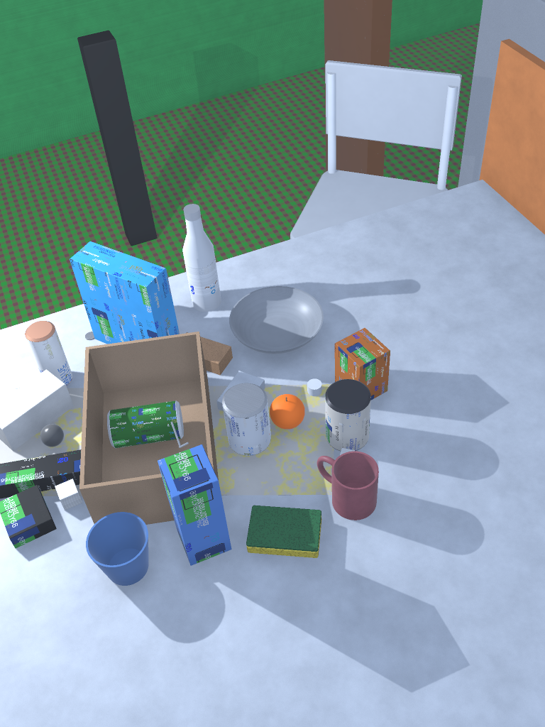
camera depth of the mug seen at column 352, row 476 ... 4.1 ft.
pixel column 90, row 249 z-depth ... 4.6 ft.
the box seen at column 123, row 295 depth (from camera) ... 4.5 ft.
deeper object, pixel column 386, row 419 vs pixel column 473, row 164 ... Pixel column 473, row 164.
the can seen at column 145, row 424 camera distance ... 4.3 ft.
pixel column 74, row 296 vs pixel column 436, row 129 closest ... Pixel column 436, row 129.
